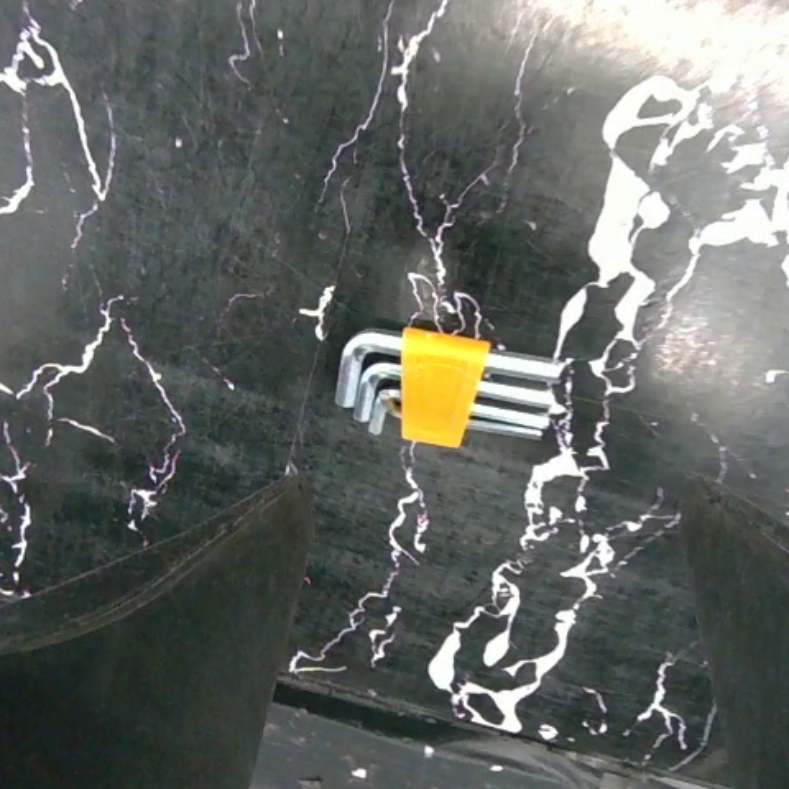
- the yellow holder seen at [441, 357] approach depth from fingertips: 2.0 inches
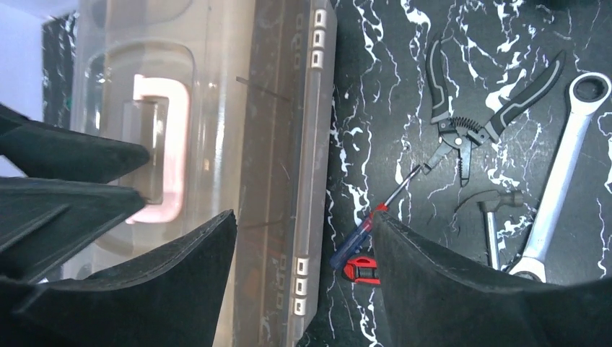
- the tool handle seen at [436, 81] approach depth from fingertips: 8.8 inches
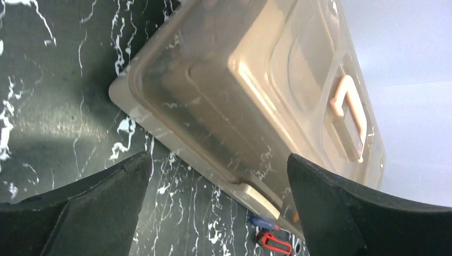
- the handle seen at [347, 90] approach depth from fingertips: 4.8 inches
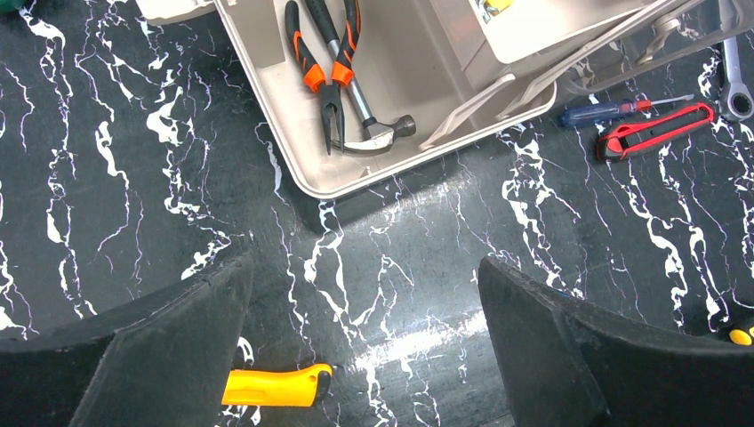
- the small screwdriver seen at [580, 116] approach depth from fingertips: 10.3 inches
